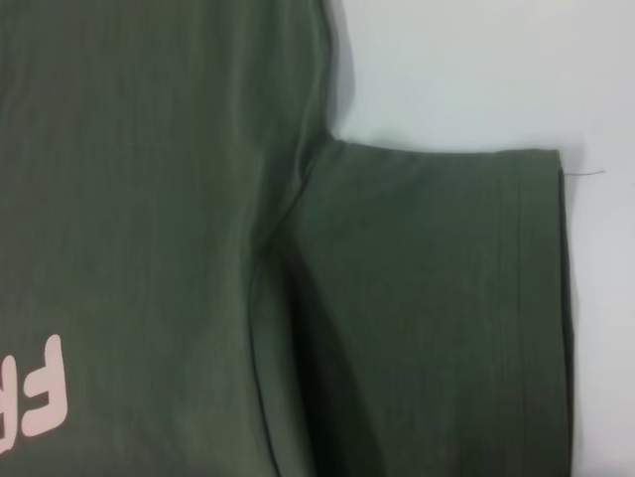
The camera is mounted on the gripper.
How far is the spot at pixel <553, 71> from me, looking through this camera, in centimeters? 21.3 cm
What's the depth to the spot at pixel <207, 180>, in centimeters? 28.2 cm
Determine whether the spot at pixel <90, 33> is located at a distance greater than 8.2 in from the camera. Yes
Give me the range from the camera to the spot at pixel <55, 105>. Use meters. 0.355 m
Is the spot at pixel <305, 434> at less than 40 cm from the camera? Yes
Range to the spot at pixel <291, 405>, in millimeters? 215 mm
